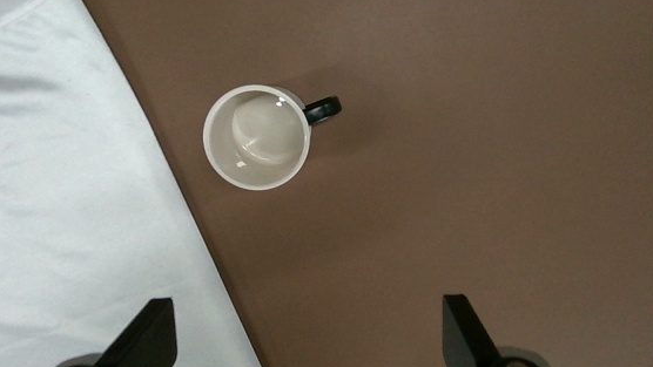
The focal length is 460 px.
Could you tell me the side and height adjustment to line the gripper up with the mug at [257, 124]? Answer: left 7.4 cm, up 3.6 cm
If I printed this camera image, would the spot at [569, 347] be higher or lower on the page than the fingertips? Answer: lower
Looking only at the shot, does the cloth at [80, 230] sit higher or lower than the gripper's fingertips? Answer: higher
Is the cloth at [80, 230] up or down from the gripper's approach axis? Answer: down
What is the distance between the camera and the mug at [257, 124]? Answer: 48.9 cm
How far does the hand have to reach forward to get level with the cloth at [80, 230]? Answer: 33.8 cm
